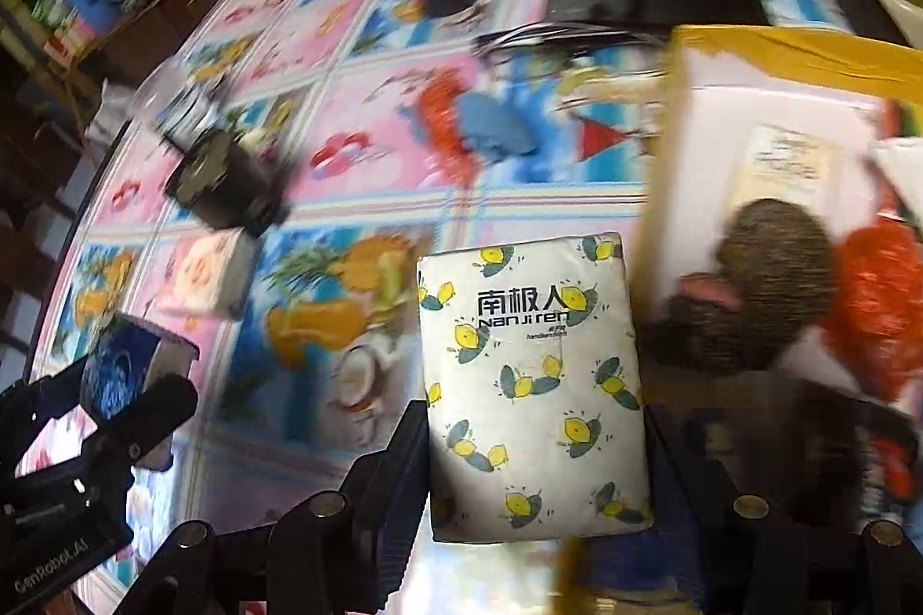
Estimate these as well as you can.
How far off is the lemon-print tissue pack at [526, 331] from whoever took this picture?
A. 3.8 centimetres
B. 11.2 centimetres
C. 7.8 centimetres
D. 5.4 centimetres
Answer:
B
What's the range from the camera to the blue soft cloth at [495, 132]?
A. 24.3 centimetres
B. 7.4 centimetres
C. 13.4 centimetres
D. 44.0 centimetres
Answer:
A
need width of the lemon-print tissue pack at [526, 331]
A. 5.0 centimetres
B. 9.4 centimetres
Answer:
A
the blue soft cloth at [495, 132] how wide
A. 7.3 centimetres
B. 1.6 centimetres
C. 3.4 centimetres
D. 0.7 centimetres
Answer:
C
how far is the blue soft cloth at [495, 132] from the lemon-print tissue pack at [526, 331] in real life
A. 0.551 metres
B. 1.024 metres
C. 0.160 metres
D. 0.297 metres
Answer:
C
